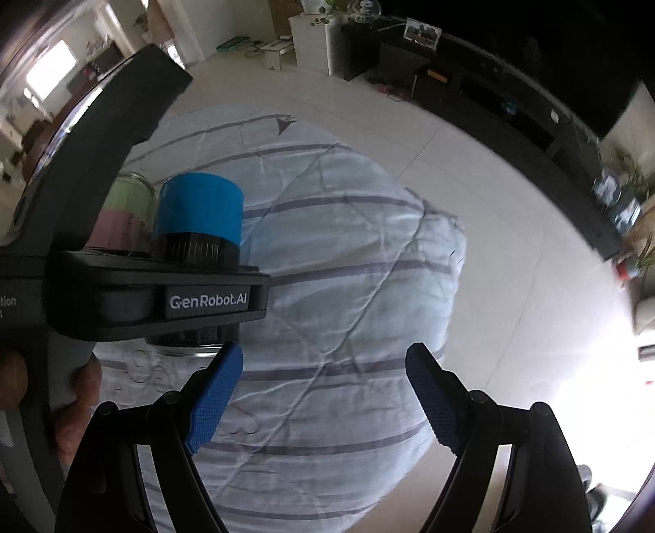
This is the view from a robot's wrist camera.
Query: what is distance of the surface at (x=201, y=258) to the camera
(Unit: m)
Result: Around 0.137 metres
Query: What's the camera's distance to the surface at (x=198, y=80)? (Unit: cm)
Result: Around 142.1 centimetres
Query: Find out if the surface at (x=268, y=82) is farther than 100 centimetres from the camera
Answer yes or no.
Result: Yes
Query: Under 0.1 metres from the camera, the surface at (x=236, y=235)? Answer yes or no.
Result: No
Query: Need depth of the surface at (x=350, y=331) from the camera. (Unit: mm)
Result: Around 171 millimetres
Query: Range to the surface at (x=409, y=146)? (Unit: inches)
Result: Around 41.9 inches
